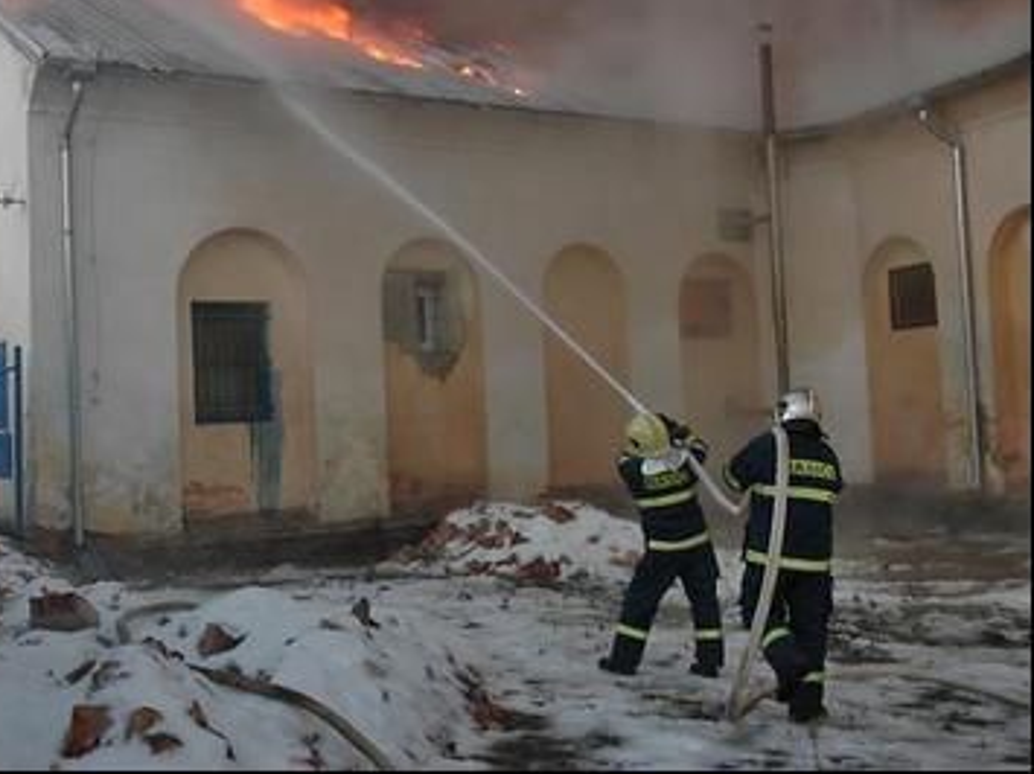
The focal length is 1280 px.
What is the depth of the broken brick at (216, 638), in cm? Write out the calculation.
Edges: (198, 639), (243, 639)
Physical span ≈ 22.2 cm
Apparent span = 243 - 198 = 45 px
Distance from the camera = focal length * physical span / apparent span = 1280 * 22.2 / 45 = 631.5 cm
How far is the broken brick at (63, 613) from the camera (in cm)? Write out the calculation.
Edges: (29, 611), (97, 612)
Physical span ≈ 32.3 cm
Apparent span = sqrt((97 - 29)^2 + (612 - 611)^2) = 68 px
Distance from the camera = focal length * physical span / apparent span = 1280 * 32.3 / 68 = 608.0 cm
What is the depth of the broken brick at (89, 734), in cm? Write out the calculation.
Edges: (80, 704), (79, 757)
Physical span ≈ 19.3 cm
Apparent span = sqrt((80 - 79)^2 + (757 - 704)^2) = 53 px
Distance from the camera = focal length * physical span / apparent span = 1280 * 19.3 / 53 = 466.1 cm
